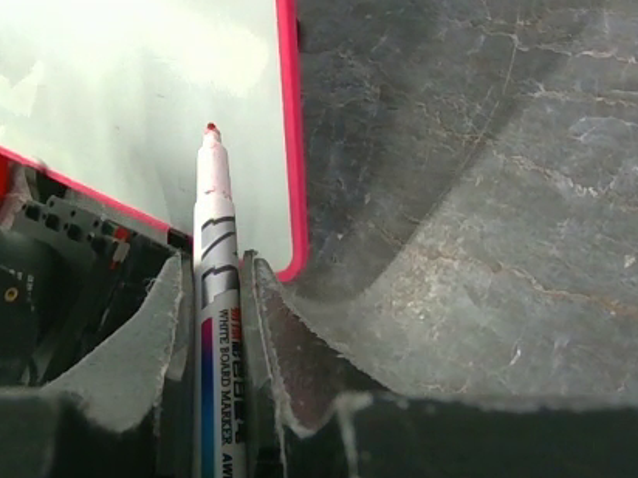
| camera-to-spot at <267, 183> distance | 0.305 m |
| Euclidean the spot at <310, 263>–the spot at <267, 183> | 0.074 m |
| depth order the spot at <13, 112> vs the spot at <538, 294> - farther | the spot at <13, 112> |
